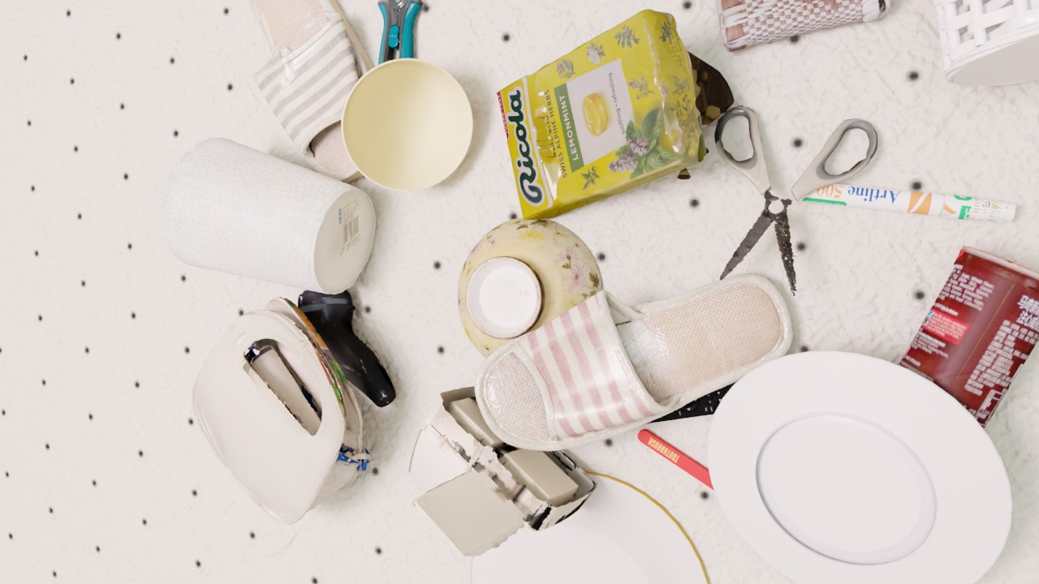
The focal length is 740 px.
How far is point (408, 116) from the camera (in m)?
0.654
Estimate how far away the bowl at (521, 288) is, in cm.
66.4
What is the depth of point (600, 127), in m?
0.583
